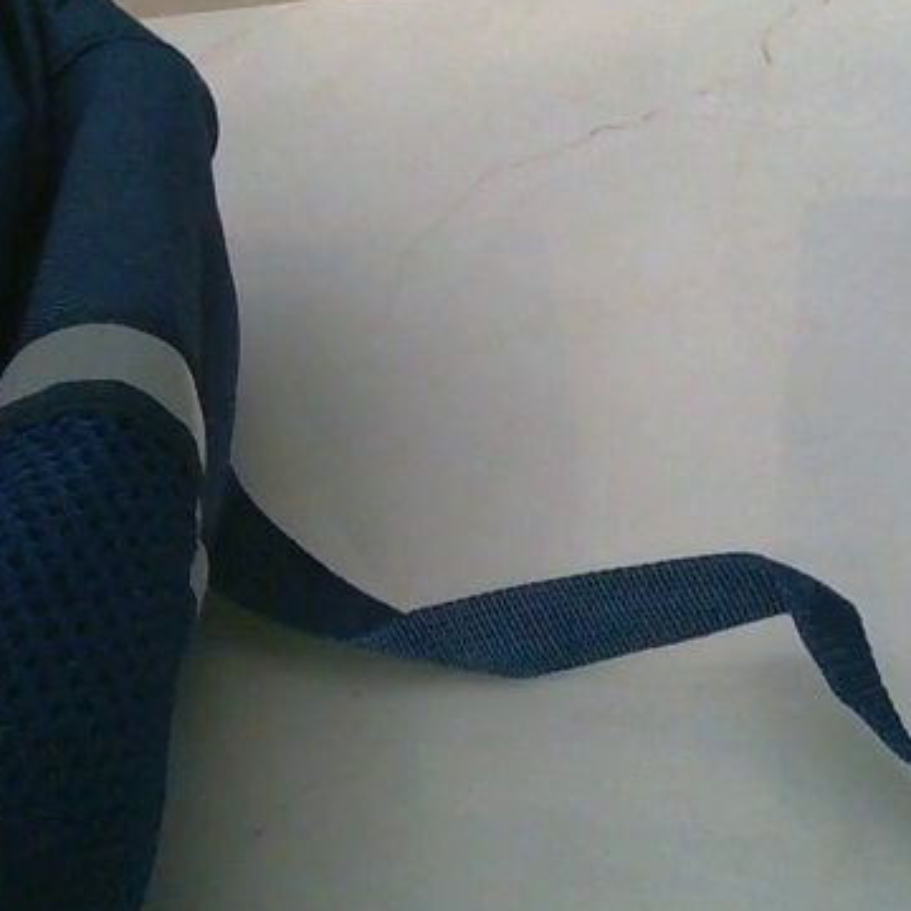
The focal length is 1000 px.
do i go right to grab the bag @ (39, 153)?
Answer: No
What is the current distance between the fingertips and the dark strap @ (560, 623)? (Unit: millimeters)
Answer: 91 mm
The bag @ (39, 153): how far in front of the fingers, along the direction the hand points? (Unit: millimeters)
Answer: 114 mm
